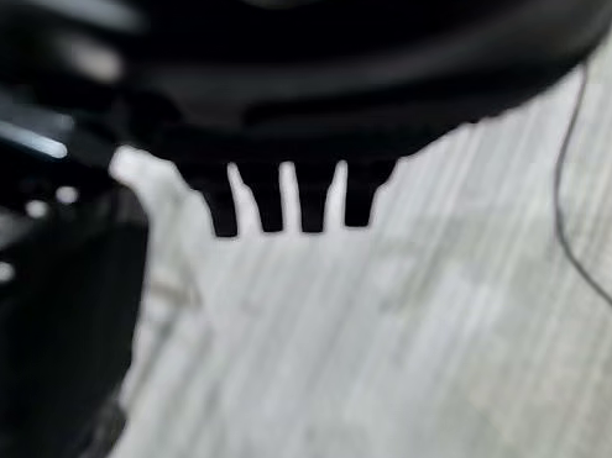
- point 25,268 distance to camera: 7 cm
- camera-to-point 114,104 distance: 6 cm
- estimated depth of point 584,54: 6 cm
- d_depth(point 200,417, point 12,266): 74 cm
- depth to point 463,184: 65 cm
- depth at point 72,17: 5 cm
